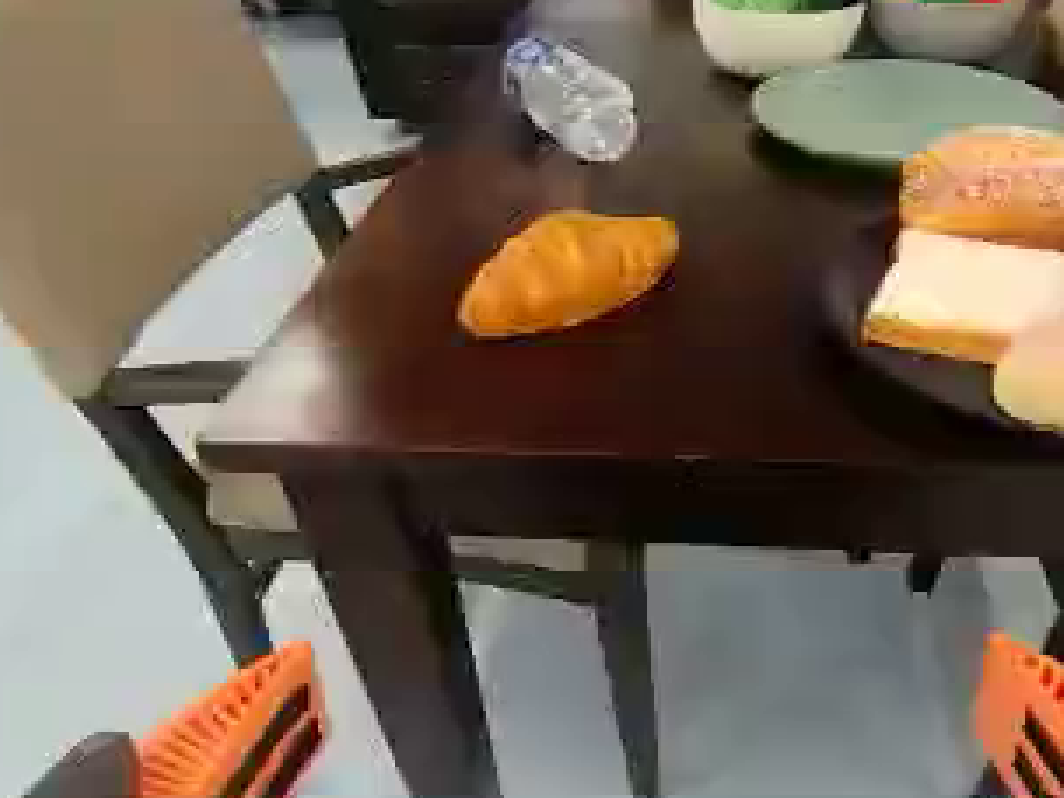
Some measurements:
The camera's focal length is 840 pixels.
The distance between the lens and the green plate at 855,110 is 710 mm.
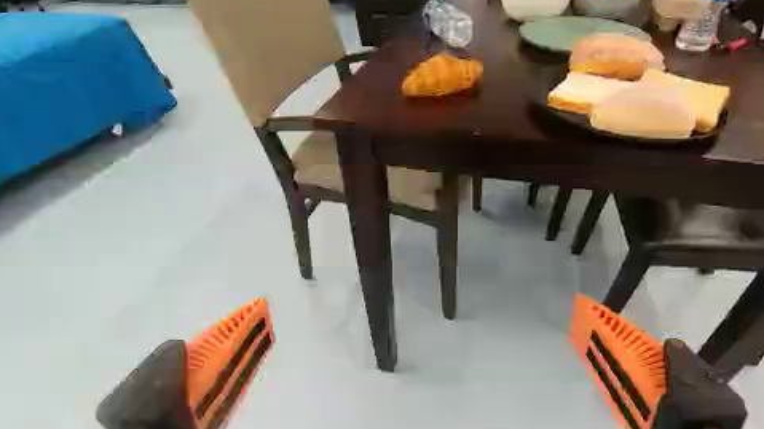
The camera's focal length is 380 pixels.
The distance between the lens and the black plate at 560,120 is 514 mm.
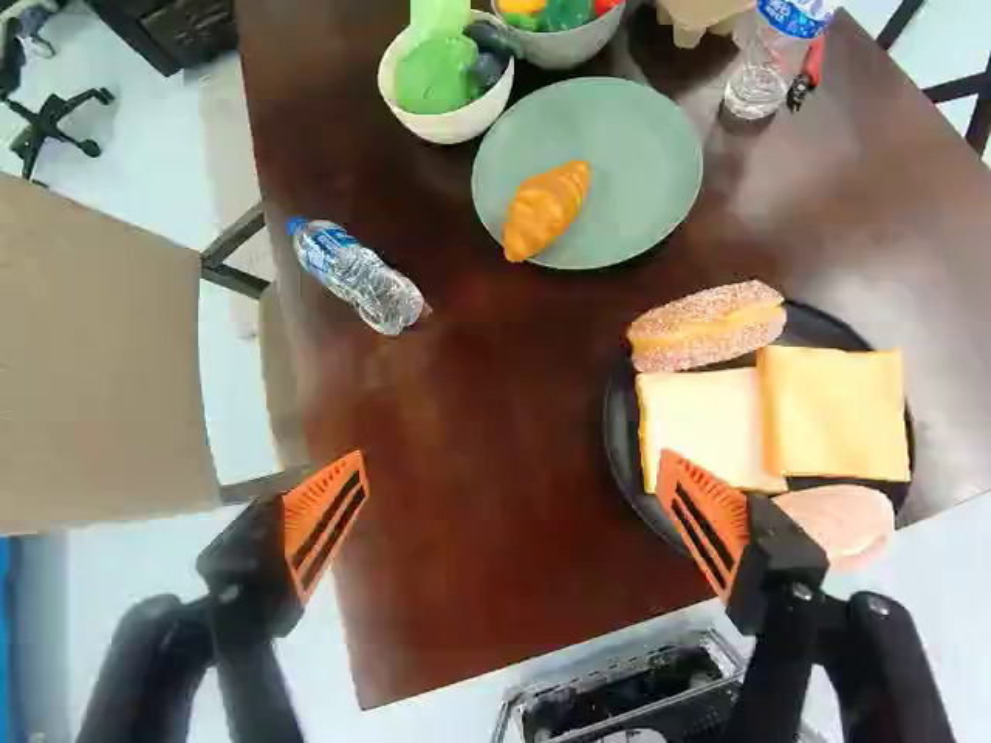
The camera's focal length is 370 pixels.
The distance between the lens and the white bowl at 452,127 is 430 mm.
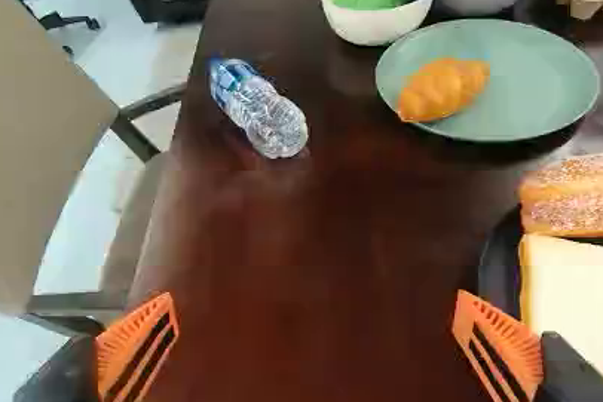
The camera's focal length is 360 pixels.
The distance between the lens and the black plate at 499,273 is 291 mm.
